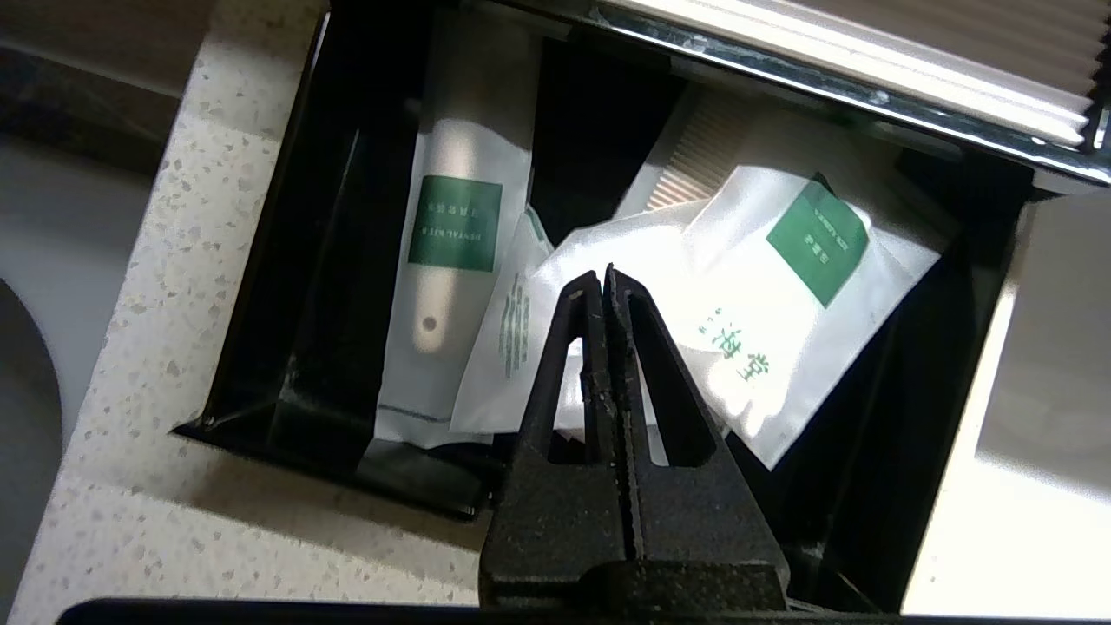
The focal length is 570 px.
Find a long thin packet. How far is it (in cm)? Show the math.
Pixel: (450, 261)
Edges: (405, 223), (510, 239)
Size in the image = sqrt((510 - 405)**2 + (239 - 223)**2) = 106 px
Physical size ~ 3.3 cm
Distance from the camera = focal length * physical size / size in the image = 570 * 3.3 / 106 = 17.7 cm
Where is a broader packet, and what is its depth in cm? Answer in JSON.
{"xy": [780, 294], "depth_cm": 16.6}
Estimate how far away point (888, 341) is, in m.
0.189
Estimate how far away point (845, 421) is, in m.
0.192
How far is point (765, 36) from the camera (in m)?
0.142
